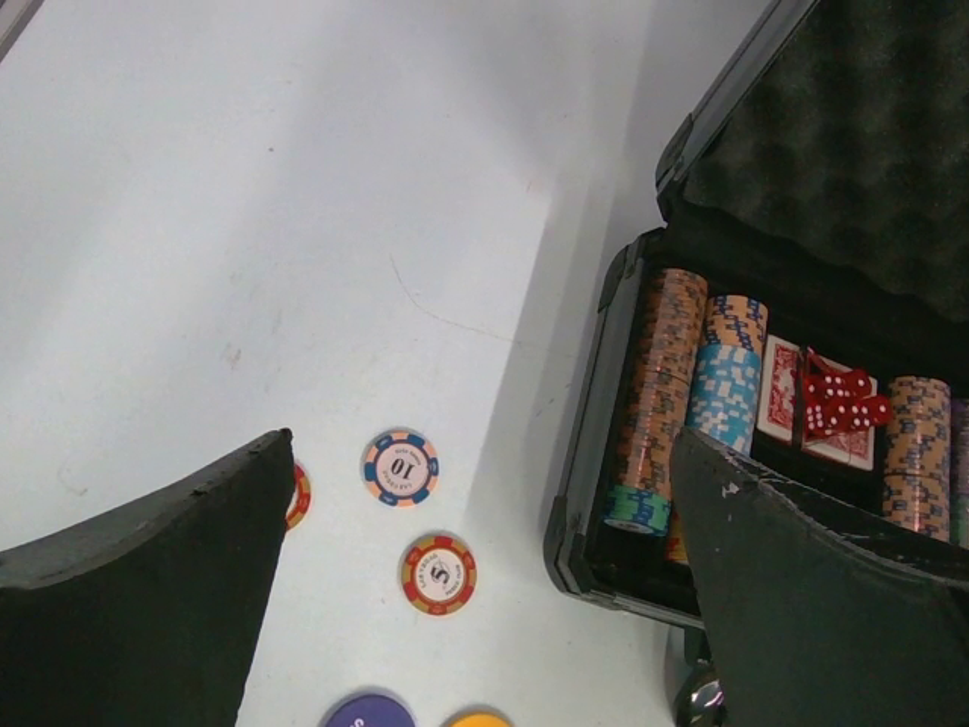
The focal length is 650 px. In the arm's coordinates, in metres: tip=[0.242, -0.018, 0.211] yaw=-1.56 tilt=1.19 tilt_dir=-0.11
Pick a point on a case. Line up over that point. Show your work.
Case: at (889, 173)
Going straight down, the gripper lands at: (369, 515)
Error right in the image ≈ 0.262 m
Error up in the image ≈ 0.181 m
Image right, in the arm's axes = (cos(yaw), sin(yaw)) = (cos(-1.56), sin(-1.56)) = (0.011, -1.000)
Image up, in the arm's axes = (-sin(yaw), cos(yaw)) = (1.000, 0.011)
Move = error right × image right + error up × image up = 0.262 × (0.011, -1.000) + 0.181 × (1.000, 0.011) = (0.184, -0.260) m
Target = tip + move = (0.242, -0.018) + (0.184, -0.260) = (0.426, -0.278) m
Length of the move = √(0.184² + (-0.260)²) = 0.319 m
Lined up before the move (within 0.02 m)? 0.319 ≥ 0.02, so no
